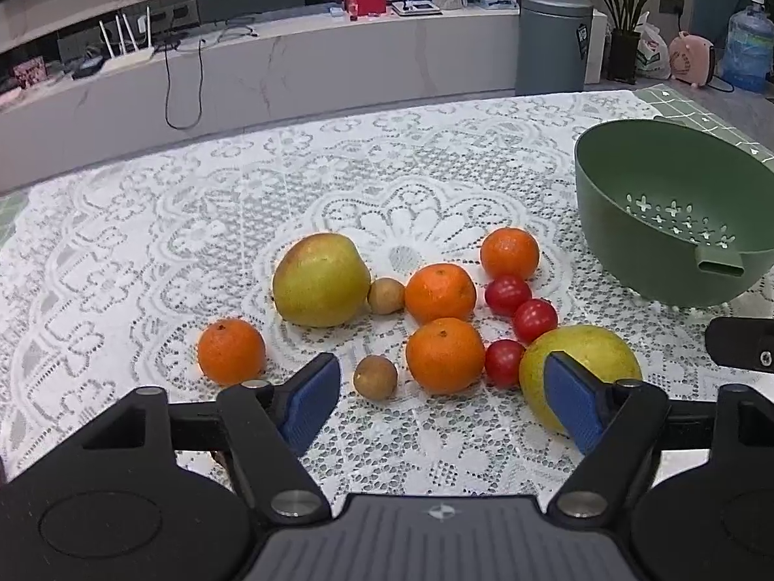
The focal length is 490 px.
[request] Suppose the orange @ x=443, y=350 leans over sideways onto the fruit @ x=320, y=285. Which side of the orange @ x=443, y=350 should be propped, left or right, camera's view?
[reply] Left.
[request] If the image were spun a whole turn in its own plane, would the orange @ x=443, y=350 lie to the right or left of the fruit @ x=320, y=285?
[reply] Right.
